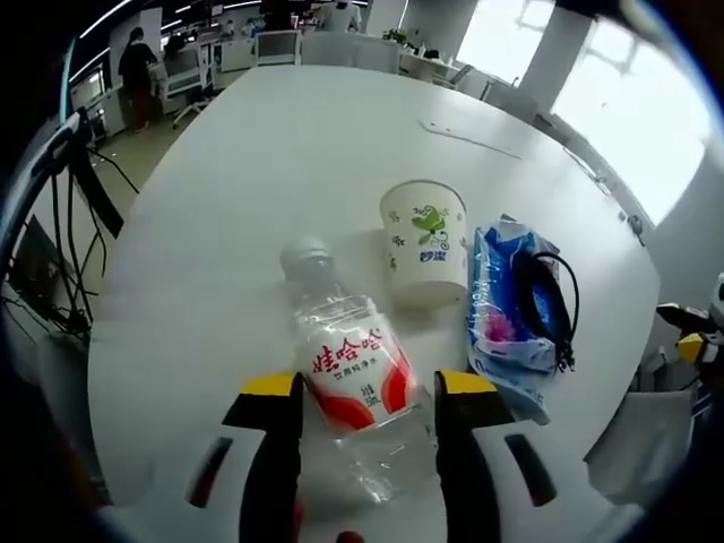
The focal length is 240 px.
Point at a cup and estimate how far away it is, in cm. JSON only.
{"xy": [423, 212], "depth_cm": 15.6}
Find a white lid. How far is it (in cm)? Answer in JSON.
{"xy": [306, 248], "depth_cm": 13.5}
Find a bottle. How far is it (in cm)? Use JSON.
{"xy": [376, 406], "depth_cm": 9.2}
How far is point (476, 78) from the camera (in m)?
2.550
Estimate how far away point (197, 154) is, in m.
0.236
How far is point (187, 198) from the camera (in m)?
0.194
